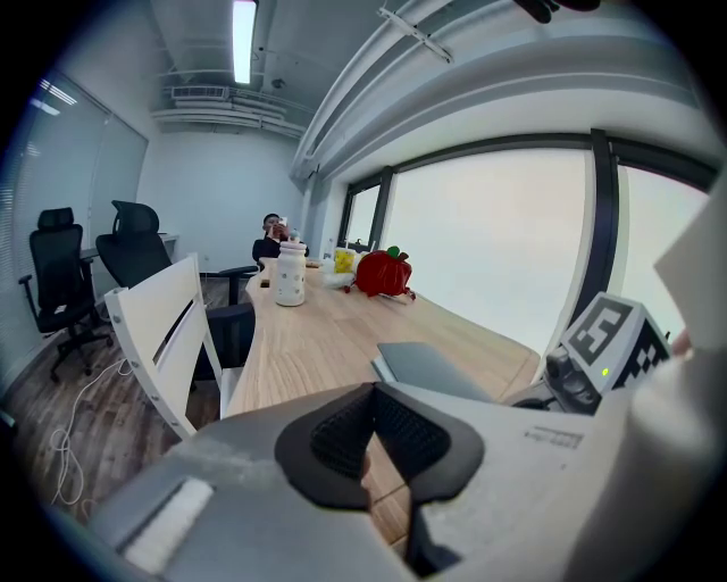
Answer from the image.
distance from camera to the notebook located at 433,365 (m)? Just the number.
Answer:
0.278
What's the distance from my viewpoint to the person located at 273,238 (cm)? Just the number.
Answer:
146.3
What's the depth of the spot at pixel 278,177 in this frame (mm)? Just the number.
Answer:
2549
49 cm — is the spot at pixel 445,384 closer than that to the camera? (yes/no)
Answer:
yes
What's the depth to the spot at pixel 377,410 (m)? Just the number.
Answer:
0.096
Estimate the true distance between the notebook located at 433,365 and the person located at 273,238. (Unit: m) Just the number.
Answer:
1.686
